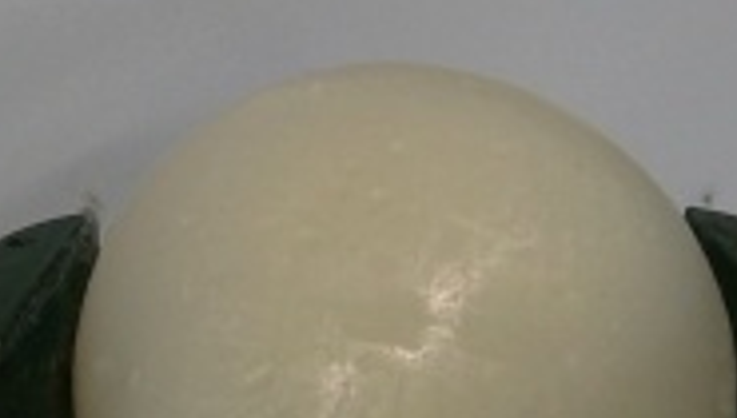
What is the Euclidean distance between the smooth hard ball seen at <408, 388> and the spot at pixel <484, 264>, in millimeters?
13
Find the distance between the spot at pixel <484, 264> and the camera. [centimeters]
7.7
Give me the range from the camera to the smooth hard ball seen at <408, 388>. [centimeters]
7.2
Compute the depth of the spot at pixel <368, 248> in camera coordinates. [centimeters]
7.7
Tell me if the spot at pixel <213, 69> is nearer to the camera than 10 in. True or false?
true
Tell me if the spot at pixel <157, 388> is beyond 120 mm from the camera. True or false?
false
